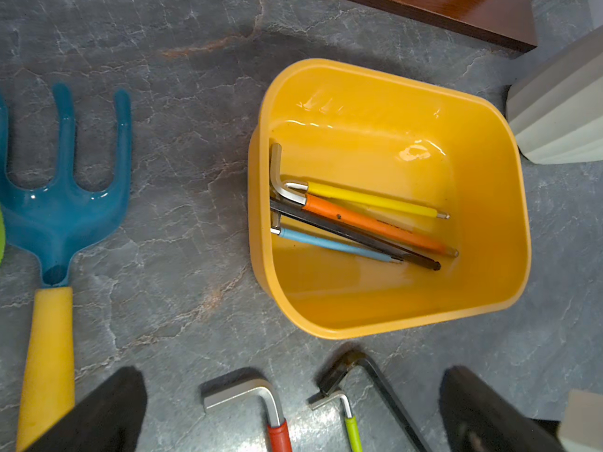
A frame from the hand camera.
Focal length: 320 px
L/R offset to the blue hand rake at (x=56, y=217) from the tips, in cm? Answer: Left: 13.3 cm.
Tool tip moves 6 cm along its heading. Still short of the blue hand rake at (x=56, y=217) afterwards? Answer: Yes.
